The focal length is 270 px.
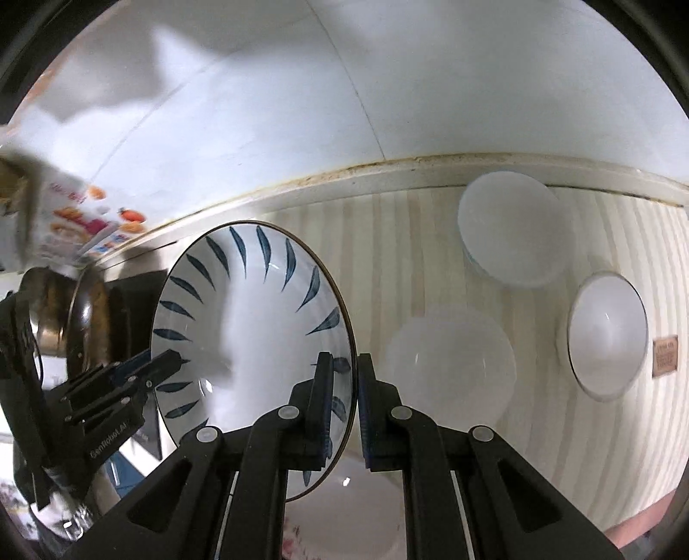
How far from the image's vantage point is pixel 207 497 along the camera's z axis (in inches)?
1.74

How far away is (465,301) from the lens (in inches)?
9.44

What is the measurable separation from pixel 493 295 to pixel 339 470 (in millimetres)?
247

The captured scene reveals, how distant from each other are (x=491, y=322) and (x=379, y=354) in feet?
0.381

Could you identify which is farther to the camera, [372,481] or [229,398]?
[372,481]

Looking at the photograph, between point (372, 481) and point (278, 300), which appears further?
point (372, 481)

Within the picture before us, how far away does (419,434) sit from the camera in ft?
0.213

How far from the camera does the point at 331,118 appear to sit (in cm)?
18.2

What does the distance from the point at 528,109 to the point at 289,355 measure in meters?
0.257

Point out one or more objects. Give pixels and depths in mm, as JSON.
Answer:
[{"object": "wall", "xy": [502, 93], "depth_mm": 128}, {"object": "plate", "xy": [252, 328], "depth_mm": 159}]

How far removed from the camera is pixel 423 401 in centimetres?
23.5

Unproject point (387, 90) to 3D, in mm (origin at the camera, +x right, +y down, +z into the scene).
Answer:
(32, -147, 149)

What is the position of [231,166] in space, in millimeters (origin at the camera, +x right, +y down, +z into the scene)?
(-118, -135, 240)

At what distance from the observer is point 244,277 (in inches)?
6.32

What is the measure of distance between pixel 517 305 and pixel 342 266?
19.1cm

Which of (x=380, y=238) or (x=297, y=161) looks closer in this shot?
(x=297, y=161)

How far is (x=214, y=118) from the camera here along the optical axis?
17.0 cm

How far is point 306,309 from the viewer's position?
0.148 metres
